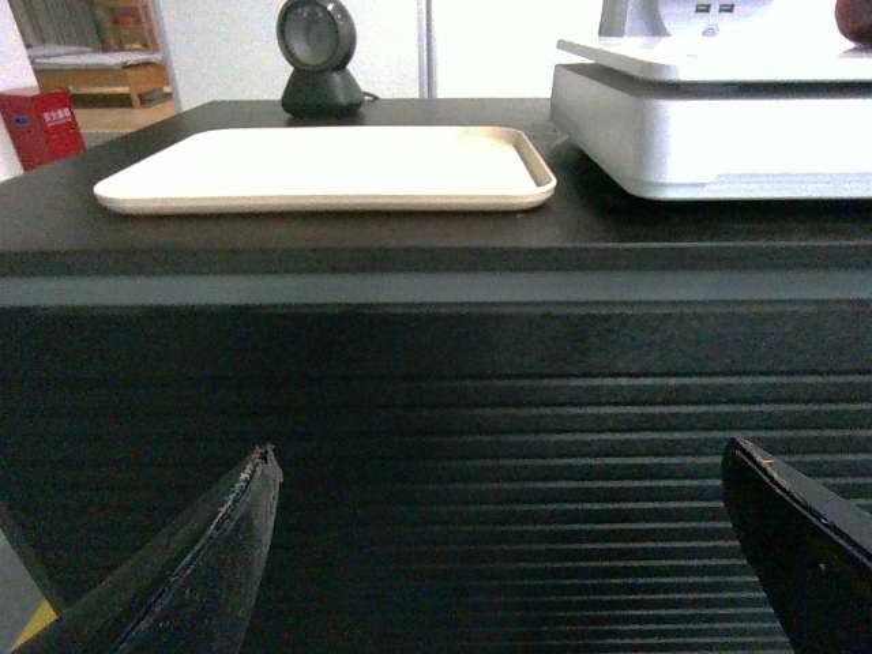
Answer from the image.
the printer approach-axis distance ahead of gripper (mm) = 241
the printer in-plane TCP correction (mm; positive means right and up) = (136, 32)
